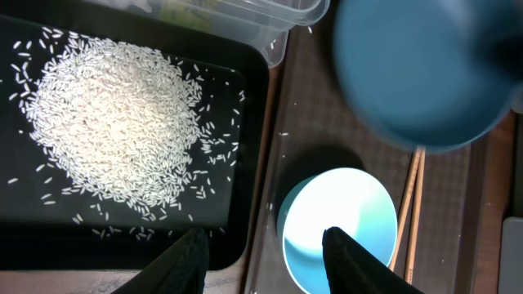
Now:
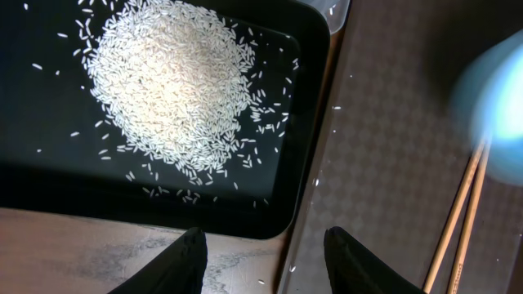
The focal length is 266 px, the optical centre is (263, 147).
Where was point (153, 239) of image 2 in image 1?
[106, 282]
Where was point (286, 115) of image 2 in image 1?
[236, 145]
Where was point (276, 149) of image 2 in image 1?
[229, 178]
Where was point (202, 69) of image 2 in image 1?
[149, 107]
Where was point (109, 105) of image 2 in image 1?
[51, 148]
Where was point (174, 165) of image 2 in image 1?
[125, 203]
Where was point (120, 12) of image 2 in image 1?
[61, 55]
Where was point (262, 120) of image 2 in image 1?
[213, 151]
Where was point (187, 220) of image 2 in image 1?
[142, 259]
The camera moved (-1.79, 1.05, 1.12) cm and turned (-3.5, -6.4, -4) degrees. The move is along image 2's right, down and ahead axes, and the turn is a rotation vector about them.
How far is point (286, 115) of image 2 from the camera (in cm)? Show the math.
Match in image 1: (236, 145)
Lens distortion: small
Without the rotation = (236, 145) rotated by (3.5, 6.4, 4) degrees = (267, 128)
Parallax in x = 267 - 286 = -19 px
Pixels from centre = 267 - 263 = 4 px
Depth = (focal length · move right - pixels from centre · move ahead) / parallax = (266 · (-1.79) - 4 · 1.12) / (-19) = (-476.14 - 4.48) / (-19) = -480.62 / (-19) = 25.3 cm
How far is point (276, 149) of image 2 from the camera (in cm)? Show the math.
Match in image 1: (229, 178)
Lens distortion: small
Without the rotation = (229, 178) rotated by (3.5, 6.4, 4) degrees = (257, 160)
Parallax in x = 257 - 276 = -19 px
Pixels from centre = 257 - 263 = -6 px
Depth = (focal length · move right - pixels from centre · move ahead) / parallax = (266 · (-1.79) - (-6) · 1.12) / (-19) = (-476.14 - (-6.72)) / (-19) = -469.42 / (-19) = 24.7 cm
